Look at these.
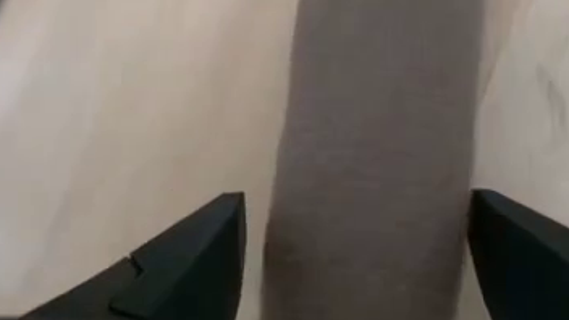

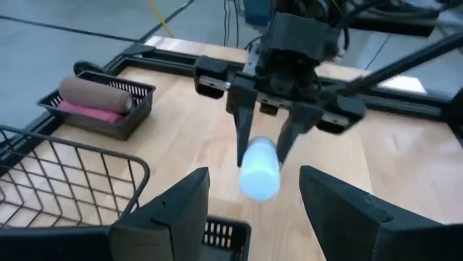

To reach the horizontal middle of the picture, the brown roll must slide right.
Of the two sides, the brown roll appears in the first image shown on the right.
